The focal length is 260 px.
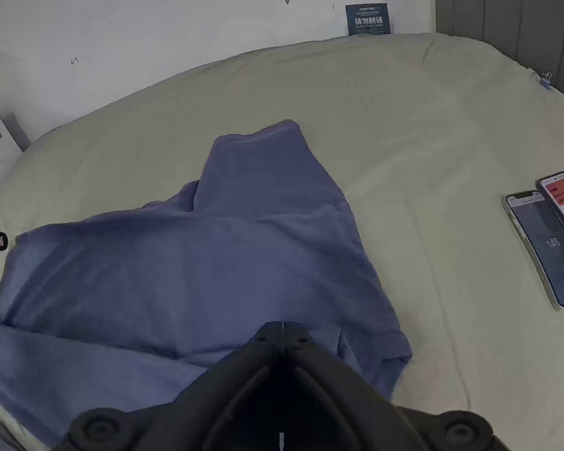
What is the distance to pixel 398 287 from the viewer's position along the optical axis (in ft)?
0.680

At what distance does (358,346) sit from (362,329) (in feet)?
0.045

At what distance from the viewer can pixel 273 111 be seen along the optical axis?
0.434m

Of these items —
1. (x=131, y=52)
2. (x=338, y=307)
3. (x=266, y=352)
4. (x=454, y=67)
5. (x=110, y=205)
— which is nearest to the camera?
(x=266, y=352)

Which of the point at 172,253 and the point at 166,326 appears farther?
the point at 172,253

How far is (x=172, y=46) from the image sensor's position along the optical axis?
2.778 feet

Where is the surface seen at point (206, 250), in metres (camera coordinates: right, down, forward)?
(-0.072, 0.024, 0.242)

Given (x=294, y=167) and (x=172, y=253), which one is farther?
(x=294, y=167)

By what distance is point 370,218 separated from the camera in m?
0.256

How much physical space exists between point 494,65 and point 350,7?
2.117 ft

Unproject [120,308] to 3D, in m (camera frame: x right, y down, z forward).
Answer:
(-0.161, 0.085, 0.222)

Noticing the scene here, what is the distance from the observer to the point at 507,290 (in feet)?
0.577

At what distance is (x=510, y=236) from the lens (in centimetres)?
20.3

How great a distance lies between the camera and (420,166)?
283 millimetres

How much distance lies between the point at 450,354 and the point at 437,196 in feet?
0.546

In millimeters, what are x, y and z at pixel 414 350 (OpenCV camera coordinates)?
(103, 99, 173)

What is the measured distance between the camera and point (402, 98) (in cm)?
38.5

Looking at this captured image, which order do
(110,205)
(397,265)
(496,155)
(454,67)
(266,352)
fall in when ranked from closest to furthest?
(266,352)
(397,265)
(496,155)
(110,205)
(454,67)

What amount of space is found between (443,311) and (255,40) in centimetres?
108.7

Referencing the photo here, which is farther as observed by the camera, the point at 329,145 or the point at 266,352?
the point at 329,145

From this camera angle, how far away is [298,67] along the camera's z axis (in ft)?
1.886

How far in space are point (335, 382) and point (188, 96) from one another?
0.714 meters

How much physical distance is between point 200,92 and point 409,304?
2.185ft
